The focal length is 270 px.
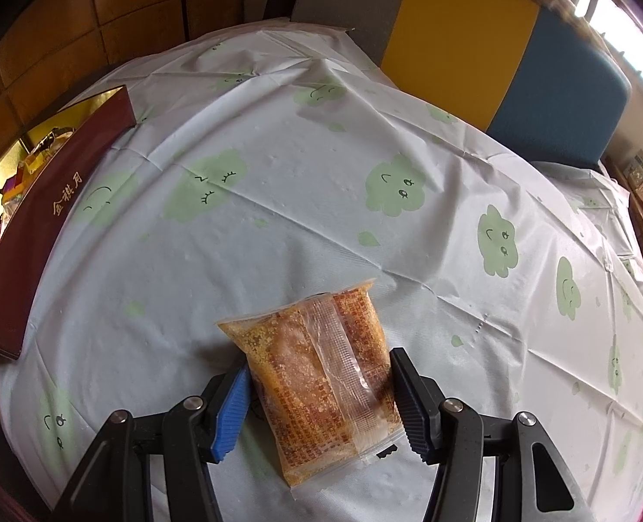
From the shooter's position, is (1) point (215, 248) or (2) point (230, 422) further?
(1) point (215, 248)

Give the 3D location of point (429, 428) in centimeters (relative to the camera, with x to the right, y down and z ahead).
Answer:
(3.2, 4.9, 6.2)

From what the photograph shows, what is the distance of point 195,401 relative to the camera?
69 mm

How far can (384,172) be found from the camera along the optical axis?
0.614 feet

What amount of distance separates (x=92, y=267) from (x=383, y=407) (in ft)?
0.601

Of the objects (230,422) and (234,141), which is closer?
(230,422)

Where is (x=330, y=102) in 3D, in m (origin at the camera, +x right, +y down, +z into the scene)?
(0.009, -0.153, 0.224)

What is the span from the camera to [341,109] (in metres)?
0.219

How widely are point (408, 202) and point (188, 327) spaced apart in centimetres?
15.6

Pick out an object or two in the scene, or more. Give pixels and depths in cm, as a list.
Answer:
- bench [324, 187]: 17.1 cm
- orange snack packet [319, 377]: 9.4 cm

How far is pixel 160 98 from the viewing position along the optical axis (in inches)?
9.23

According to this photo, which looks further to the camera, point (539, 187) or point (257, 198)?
point (539, 187)

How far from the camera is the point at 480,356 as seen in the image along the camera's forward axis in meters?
0.126

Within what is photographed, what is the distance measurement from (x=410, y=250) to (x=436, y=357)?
0.064 metres

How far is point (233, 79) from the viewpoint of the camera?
250 mm

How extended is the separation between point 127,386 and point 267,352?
0.081m

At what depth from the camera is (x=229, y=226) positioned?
0.148 meters

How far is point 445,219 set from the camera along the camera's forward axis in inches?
6.73
